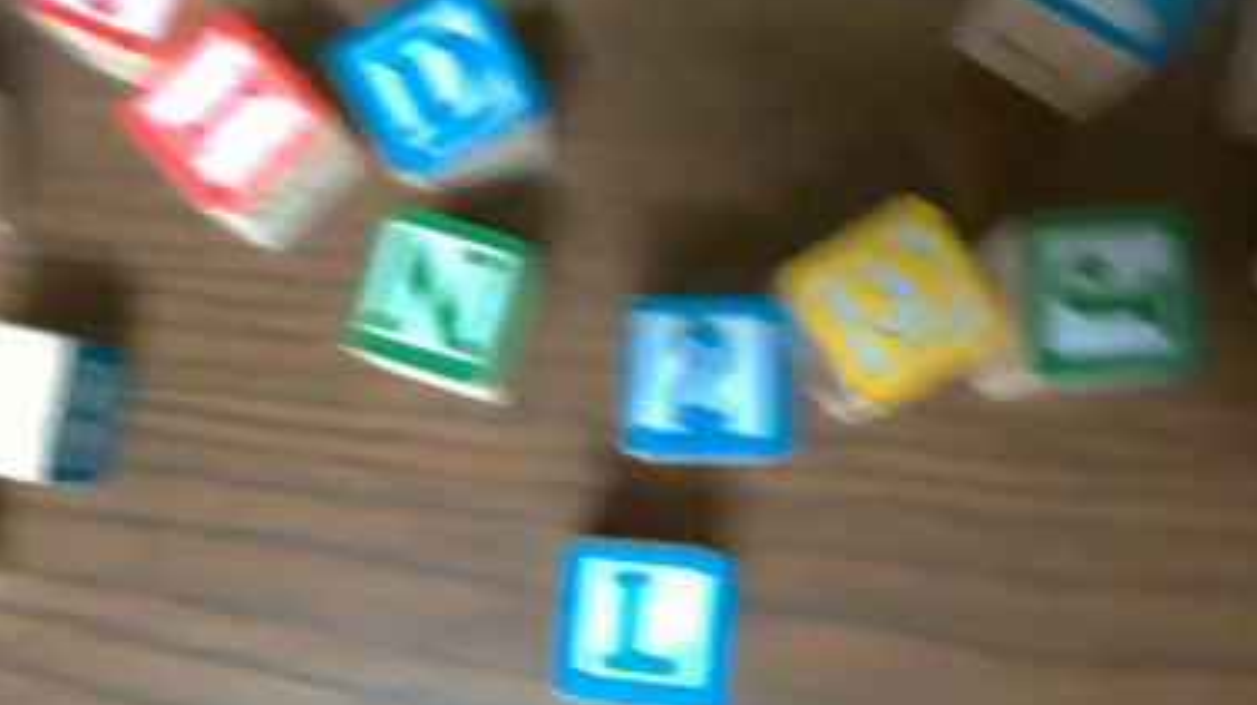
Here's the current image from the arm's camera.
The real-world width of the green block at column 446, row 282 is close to 3 centimeters.
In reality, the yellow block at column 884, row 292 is 3 centimeters wide.
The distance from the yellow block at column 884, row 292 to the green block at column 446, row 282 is 8 centimeters.
